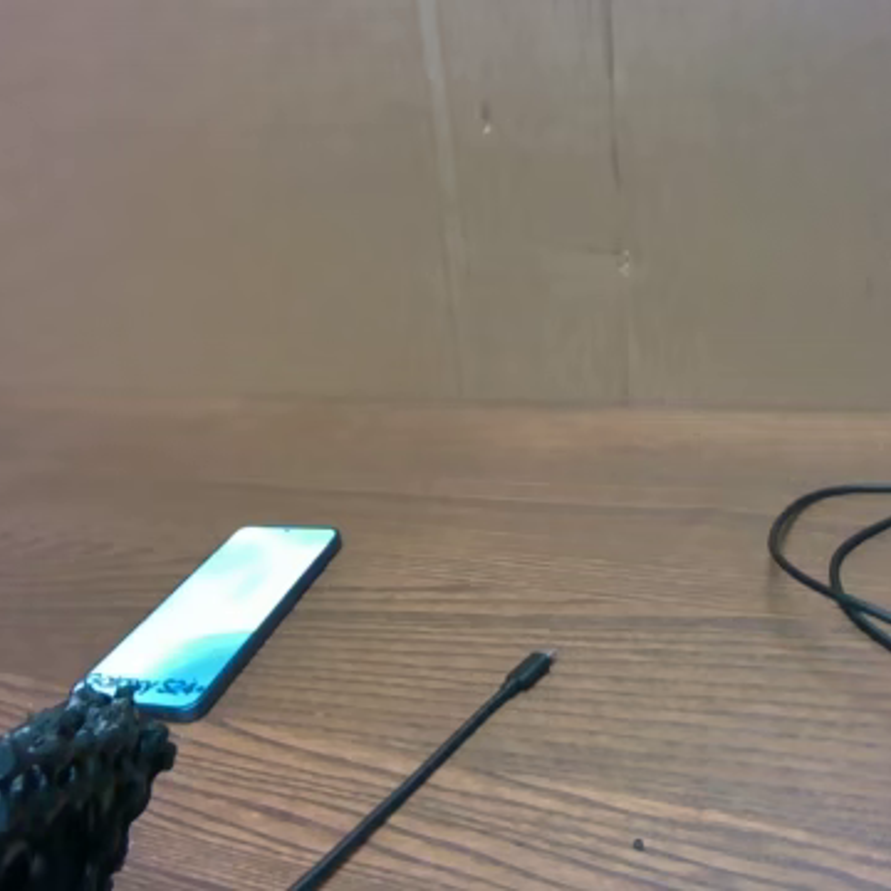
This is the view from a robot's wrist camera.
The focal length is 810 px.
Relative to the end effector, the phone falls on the left.
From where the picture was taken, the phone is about 40.7 centimeters away.
